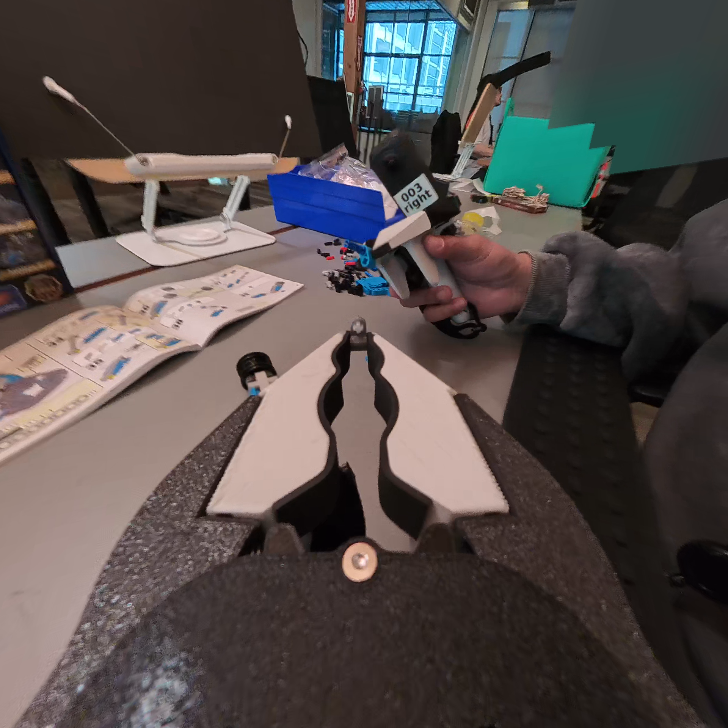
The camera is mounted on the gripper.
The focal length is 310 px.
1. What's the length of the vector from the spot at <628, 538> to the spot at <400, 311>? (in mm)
312
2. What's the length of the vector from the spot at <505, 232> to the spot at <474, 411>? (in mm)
885
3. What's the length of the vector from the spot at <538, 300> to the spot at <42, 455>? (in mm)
451
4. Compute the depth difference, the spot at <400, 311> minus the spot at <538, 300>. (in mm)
80
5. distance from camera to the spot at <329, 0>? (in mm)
4543
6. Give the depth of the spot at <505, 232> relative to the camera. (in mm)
817
